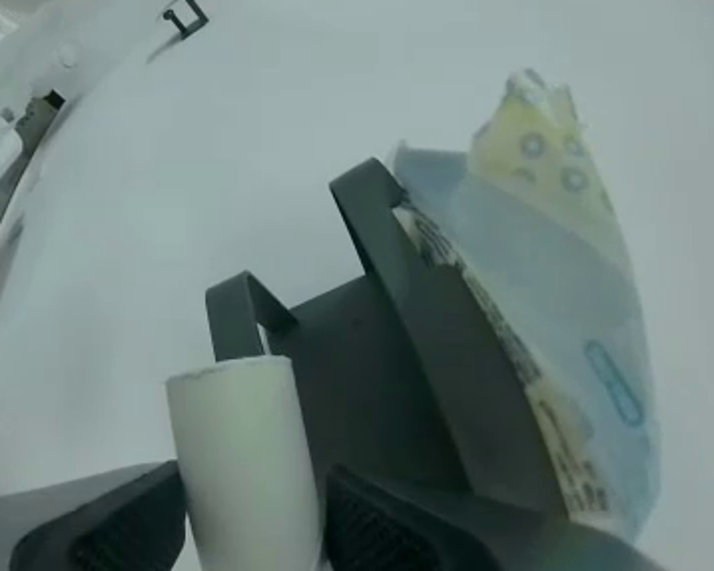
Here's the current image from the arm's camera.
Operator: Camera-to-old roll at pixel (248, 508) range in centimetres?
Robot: 7.6
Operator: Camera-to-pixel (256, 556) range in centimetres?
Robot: 7.2
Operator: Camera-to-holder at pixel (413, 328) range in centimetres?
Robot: 10.2
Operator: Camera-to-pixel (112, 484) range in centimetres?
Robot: 5.3
